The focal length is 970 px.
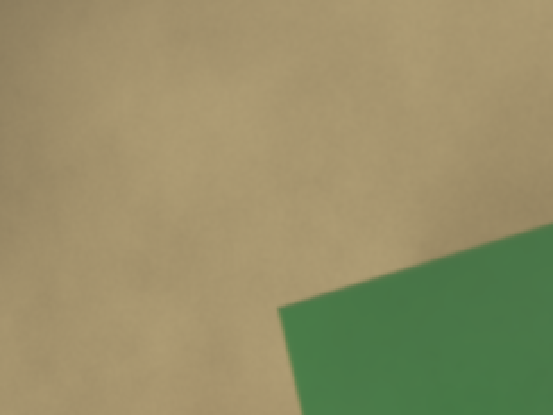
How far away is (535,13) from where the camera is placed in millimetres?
160

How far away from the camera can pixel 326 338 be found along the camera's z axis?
127 millimetres

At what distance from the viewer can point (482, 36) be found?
16.4cm

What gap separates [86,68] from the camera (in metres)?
0.211

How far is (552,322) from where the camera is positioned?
0.111m

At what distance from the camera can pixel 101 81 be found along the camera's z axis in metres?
0.208

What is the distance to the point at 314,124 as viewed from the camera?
18.1cm

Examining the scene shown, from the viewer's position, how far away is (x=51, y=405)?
210 millimetres

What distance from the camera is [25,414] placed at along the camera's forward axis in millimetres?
213
